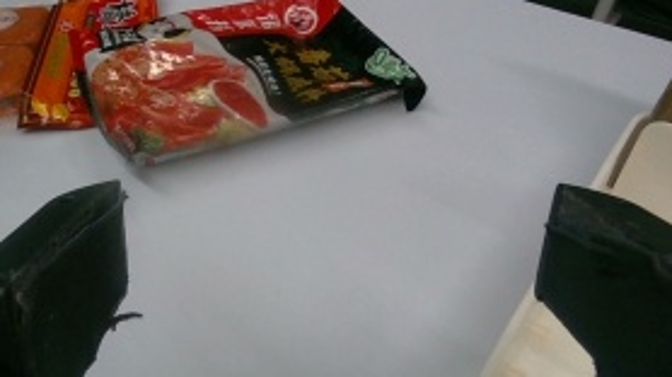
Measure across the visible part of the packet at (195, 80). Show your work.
True span ≈ 19.3 cm
Edge pixels: (93, 101), (382, 43)
Span in the image = √((382 − 93)² + (101 − 43)²) = 295 px
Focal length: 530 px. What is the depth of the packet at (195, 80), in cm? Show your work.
Depth = focal length × true span ÷ span in the image = 530 × 19.3 ÷ 295 = 34.7 cm
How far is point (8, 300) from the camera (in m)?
0.060
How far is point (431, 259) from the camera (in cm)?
26.4
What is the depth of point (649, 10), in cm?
169.4
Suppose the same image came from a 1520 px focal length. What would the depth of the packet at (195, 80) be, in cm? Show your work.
Depth = focal length × true span ÷ span in the image = 1520 × 19.3 ÷ 295 = 99.4 cm
